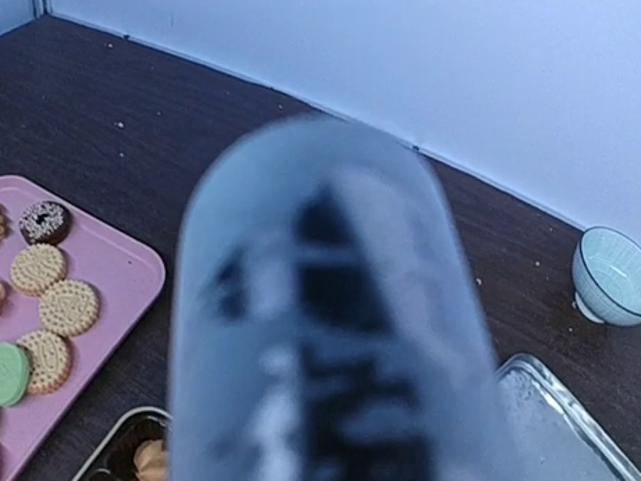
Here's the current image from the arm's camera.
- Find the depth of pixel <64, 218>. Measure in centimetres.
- 35.8 centimetres
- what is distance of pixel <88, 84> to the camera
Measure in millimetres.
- 528 millimetres
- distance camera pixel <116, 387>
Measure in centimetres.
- 29.4 centimetres
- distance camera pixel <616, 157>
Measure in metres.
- 0.473 metres
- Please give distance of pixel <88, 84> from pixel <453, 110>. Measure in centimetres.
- 45.7 centimetres
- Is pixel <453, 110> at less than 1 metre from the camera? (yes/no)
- yes
